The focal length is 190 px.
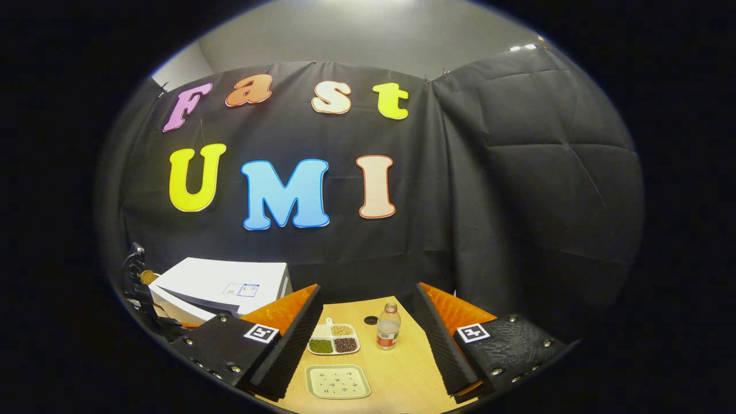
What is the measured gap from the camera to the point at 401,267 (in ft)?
2.700

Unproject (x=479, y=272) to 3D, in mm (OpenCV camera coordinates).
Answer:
(438, 275, 590)

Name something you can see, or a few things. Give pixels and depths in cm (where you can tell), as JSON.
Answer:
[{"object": "thin plastic bottle", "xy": [388, 333], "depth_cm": 36.4}, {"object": "shallow square tray", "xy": [337, 380]}]

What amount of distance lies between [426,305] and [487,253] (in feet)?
2.104

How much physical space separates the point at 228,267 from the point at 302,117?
2.290 feet

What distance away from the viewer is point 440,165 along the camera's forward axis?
0.793 metres

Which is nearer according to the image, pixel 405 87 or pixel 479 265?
pixel 479 265

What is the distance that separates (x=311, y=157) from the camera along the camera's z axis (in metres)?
0.676

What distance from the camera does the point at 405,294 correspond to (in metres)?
0.837

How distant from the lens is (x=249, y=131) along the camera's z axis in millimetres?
571

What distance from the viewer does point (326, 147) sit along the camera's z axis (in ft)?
2.274

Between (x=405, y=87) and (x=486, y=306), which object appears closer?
(x=486, y=306)

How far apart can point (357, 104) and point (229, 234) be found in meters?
0.852

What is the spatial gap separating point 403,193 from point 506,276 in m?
0.602

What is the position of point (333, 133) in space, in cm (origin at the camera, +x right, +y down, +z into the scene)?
(-14.4, -36.4, 69.9)

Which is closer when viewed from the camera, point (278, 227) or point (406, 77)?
point (278, 227)

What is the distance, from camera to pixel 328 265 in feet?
2.336

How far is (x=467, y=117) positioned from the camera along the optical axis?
0.652 m
